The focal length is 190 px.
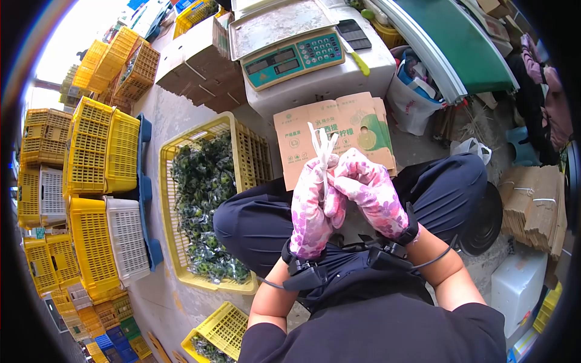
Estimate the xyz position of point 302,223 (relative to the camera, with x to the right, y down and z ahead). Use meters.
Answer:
(0.009, 0.046, 0.240)

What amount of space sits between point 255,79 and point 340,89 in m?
0.29

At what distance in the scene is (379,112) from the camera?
440 millimetres

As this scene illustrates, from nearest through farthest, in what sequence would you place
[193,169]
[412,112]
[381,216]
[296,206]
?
[381,216]
[296,206]
[412,112]
[193,169]

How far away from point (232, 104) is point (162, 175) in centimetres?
49.4

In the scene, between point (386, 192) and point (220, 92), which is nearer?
point (386, 192)

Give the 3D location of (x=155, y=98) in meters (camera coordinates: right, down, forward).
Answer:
(-1.297, -0.829, 1.213)

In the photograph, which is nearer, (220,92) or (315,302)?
(315,302)

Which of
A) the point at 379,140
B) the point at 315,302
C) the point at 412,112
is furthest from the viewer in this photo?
the point at 412,112

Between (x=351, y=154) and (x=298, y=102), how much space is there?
0.43 meters

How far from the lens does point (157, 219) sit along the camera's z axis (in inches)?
43.33

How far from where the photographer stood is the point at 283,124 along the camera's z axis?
1.636 feet

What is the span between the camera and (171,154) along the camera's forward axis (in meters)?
0.71

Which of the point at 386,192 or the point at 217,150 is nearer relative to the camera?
the point at 386,192

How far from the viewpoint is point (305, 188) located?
24.2 centimetres

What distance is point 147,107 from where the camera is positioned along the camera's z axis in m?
1.25

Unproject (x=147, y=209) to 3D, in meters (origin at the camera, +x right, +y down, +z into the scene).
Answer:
(-1.039, 0.151, 1.007)

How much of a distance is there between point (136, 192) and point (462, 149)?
6.078ft

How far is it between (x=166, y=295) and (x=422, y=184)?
5.931 feet

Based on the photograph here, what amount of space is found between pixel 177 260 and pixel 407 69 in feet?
4.08

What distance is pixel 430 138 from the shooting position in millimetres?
706

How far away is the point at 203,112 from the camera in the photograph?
1016 mm

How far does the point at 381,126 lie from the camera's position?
437mm
